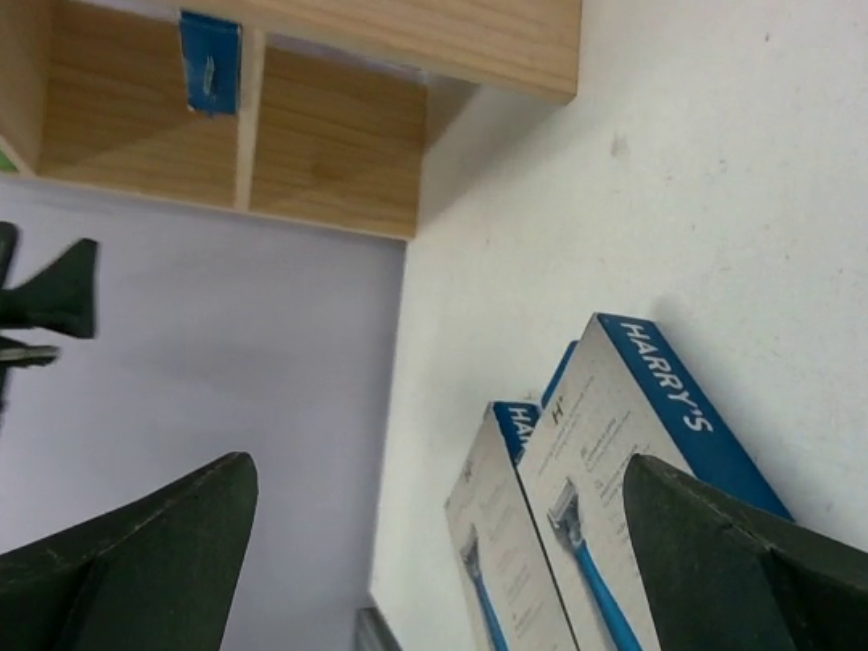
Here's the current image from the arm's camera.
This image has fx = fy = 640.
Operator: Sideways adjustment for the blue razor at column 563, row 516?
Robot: Right 6.4 centimeters
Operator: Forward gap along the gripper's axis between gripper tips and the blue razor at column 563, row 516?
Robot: ~6.8 centimeters
